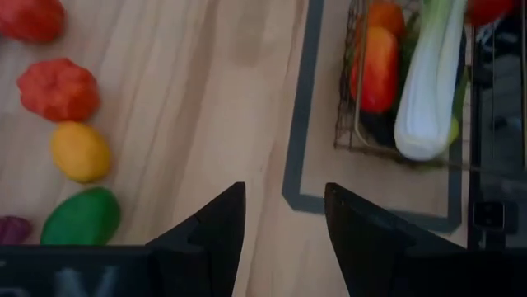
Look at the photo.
<question>With the fruit near (79, 147) as the goal, is the required motion of the leek to the left or to the right in the image?</question>
<answer>left</answer>
<question>is a 10 centimetres opening between the fingers too small for the fruit near (79, 147)? (Y/N)</question>
<answer>N</answer>
